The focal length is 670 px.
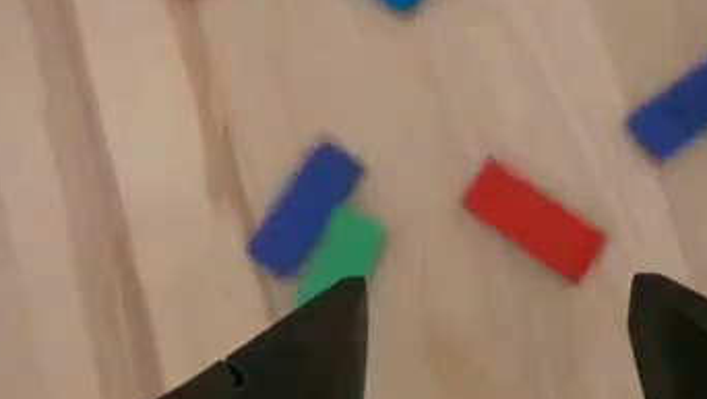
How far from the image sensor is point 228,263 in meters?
0.249

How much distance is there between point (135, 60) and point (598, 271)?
7.48 inches

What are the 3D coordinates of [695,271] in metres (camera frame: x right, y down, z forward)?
(0.114, 0.024, 0.210)

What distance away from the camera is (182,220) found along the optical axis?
0.255 meters

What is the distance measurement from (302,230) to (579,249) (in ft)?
0.314

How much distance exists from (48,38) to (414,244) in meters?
0.168

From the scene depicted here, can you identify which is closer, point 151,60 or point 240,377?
point 240,377

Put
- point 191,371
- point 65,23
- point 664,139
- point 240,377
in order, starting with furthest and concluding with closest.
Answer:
point 65,23 > point 191,371 > point 664,139 > point 240,377

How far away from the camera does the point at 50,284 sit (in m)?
0.265

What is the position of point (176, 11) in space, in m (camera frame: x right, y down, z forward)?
(-0.067, -0.073, 0.266)

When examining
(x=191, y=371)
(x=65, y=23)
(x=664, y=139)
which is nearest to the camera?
(x=664, y=139)

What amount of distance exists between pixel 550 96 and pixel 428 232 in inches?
2.54

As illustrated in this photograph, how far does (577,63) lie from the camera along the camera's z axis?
0.227 m

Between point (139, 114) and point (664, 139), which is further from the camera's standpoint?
point (139, 114)

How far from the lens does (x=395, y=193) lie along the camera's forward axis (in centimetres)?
23.8

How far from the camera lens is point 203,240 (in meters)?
0.253

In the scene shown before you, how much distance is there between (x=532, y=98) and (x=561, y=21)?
30 mm

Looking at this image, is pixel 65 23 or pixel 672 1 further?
pixel 65 23

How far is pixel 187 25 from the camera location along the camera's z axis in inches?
10.39

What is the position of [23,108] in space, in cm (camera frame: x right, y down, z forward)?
(-12.8, -3.6, 27.6)

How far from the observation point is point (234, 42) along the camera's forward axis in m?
0.259

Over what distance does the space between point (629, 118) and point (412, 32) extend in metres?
0.083

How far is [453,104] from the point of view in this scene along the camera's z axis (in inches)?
9.29
